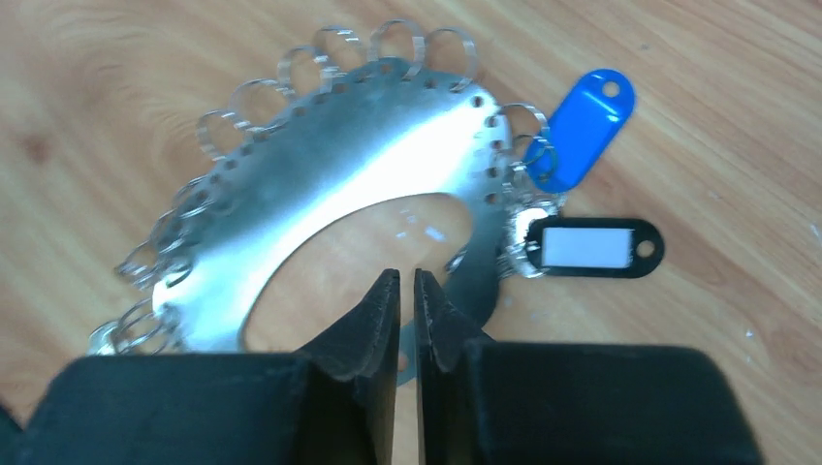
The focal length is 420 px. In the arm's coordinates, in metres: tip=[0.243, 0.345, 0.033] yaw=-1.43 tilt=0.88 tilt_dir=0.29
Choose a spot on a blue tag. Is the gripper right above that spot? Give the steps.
Blue tag: pixel (594, 110)
Going straight down, the gripper lands at: (400, 274)
Offset right in the picture ≈ 0.072 m
Offset up in the picture ≈ 0.059 m
Picture right, in the arm's axes = (cos(yaw), sin(yaw)) = (cos(-1.43), sin(-1.43)) = (0.140, -0.990)
Picture up, in the arm's axes = (-sin(yaw), cos(yaw)) = (0.990, 0.140)
Move = offset right × picture right + offset up × picture up = 0.072 × (0.140, -0.990) + 0.059 × (0.990, 0.140) = (0.068, -0.063) m
Target = tip + move = (0.243, 0.345) + (0.068, -0.063) = (0.311, 0.282) m
Length of the move = √(0.068² + (-0.063)²) = 0.093 m
Lined up (within 0.02 m)? 0.093 ≥ 0.02, so no
